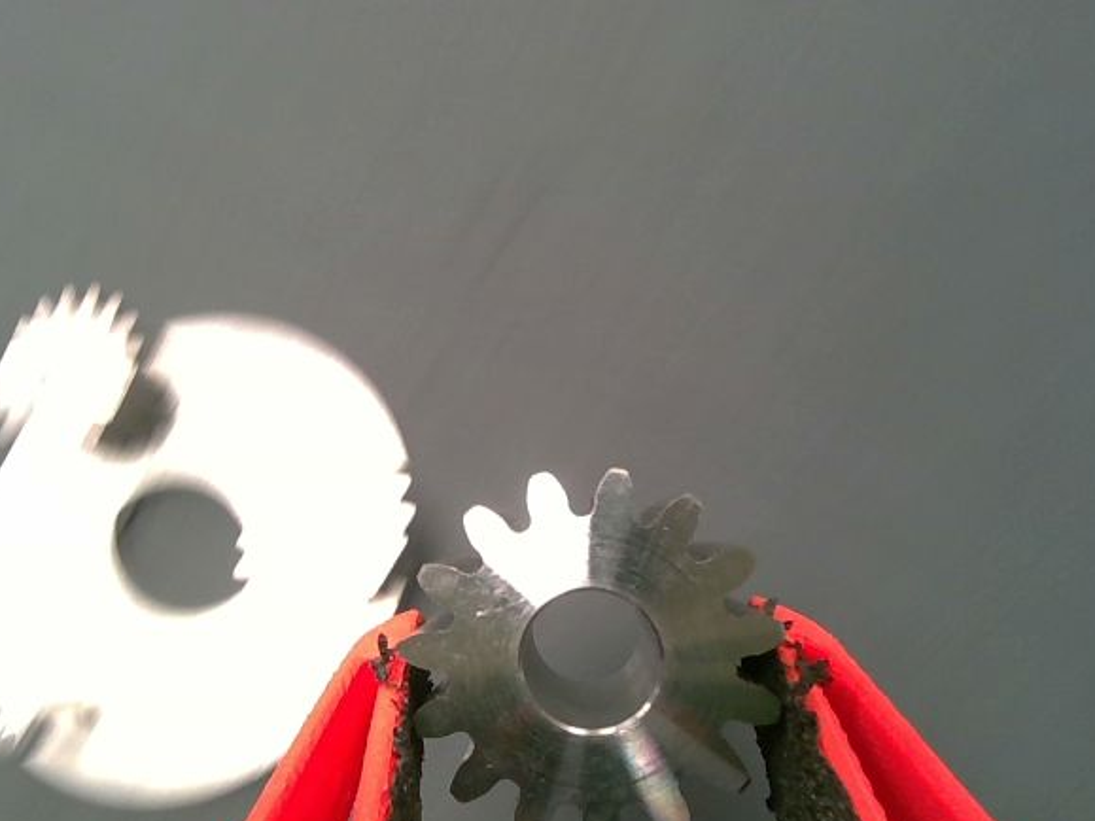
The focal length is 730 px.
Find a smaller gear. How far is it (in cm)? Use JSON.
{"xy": [70, 354], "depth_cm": 22.4}
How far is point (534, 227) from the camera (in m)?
0.247
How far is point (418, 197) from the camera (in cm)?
25.2
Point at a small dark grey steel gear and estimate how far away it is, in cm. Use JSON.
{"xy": [592, 757], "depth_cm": 7.7}
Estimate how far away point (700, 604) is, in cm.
8.0
